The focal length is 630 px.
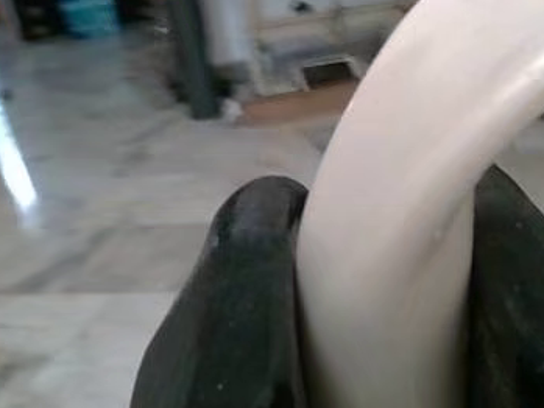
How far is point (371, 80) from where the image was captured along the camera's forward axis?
0.069 meters

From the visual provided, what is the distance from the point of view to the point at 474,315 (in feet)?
0.217

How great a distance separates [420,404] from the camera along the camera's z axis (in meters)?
0.070

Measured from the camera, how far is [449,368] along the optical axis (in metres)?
0.069

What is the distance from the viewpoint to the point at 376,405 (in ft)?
0.230

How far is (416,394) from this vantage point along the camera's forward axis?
69 millimetres

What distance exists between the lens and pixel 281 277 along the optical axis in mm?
69

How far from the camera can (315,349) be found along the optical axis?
7.0cm
